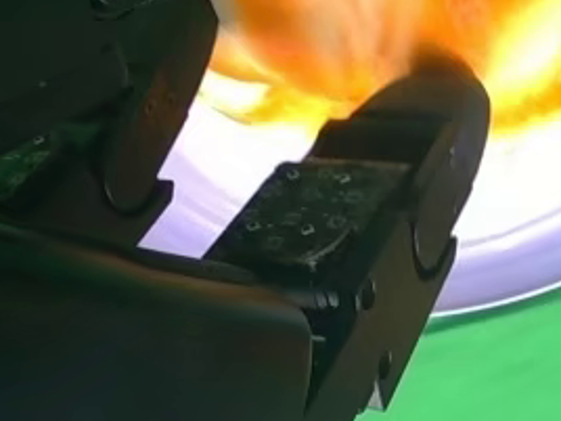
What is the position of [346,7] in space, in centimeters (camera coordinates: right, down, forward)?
(1.5, -4.6, 18.0)

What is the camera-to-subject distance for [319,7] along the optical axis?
7.14 inches

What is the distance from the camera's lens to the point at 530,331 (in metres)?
0.36

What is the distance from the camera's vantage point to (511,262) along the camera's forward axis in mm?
282

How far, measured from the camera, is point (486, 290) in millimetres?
287

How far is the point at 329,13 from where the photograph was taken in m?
0.18

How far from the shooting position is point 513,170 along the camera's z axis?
0.25 m

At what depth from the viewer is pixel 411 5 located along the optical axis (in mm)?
177

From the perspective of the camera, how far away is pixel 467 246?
284 millimetres

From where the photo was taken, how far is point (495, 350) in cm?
37.8
